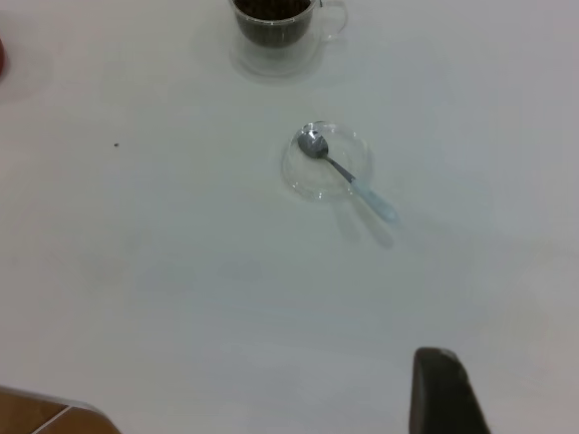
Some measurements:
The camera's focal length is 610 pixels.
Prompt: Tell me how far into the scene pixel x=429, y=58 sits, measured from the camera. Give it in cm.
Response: 64.6cm

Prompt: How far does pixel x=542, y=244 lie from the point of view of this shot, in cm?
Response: 53.0cm

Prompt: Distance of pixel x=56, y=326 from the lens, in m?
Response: 0.488m

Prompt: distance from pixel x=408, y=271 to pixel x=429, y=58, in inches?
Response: 10.0in

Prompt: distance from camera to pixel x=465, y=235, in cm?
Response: 53.4cm

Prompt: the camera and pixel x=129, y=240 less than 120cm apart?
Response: yes

